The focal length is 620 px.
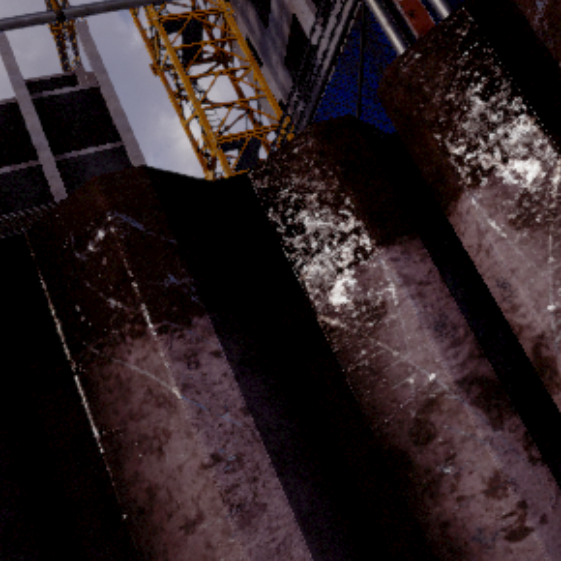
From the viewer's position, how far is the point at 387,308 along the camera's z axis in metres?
1.35

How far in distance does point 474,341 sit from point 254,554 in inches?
23.7

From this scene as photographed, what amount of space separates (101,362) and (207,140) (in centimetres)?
1861

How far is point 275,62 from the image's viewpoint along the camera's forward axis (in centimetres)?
2759

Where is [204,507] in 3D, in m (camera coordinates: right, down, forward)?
(-0.12, 0.40, 1.15)

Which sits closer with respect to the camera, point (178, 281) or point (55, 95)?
point (178, 281)

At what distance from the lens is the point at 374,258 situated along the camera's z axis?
1.37m

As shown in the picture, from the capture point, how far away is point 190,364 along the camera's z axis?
1219 millimetres

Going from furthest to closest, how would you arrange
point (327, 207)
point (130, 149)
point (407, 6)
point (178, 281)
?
point (130, 149) → point (407, 6) → point (327, 207) → point (178, 281)

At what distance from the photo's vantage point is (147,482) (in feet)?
4.00

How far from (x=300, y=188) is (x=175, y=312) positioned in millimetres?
439

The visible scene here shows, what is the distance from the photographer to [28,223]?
101 ft

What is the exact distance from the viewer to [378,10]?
6.76 feet

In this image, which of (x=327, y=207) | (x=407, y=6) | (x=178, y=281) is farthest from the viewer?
(x=407, y=6)

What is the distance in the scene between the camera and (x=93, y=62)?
3574 cm

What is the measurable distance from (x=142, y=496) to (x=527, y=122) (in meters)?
1.03

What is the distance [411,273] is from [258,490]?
1.79 ft

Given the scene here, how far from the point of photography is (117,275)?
4.26ft

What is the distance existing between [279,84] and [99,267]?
2813 cm

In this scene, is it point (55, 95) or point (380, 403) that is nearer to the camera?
point (380, 403)

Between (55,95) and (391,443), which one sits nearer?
(391,443)

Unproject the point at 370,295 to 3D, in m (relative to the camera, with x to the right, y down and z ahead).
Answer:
(0.21, 0.03, 1.37)

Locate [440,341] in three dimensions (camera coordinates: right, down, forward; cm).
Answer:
(35, 13, 129)
